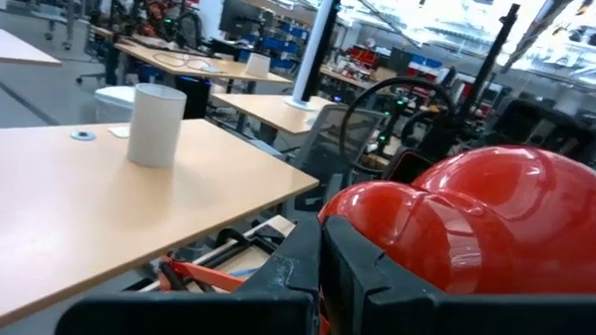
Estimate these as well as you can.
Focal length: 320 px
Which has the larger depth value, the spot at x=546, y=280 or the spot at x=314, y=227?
spot at x=546, y=280
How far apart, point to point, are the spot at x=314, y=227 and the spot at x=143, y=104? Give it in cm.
105.5
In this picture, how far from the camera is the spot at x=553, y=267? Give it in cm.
12.6
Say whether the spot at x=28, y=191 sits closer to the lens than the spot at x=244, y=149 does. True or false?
true
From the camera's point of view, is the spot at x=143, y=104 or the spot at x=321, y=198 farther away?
spot at x=321, y=198
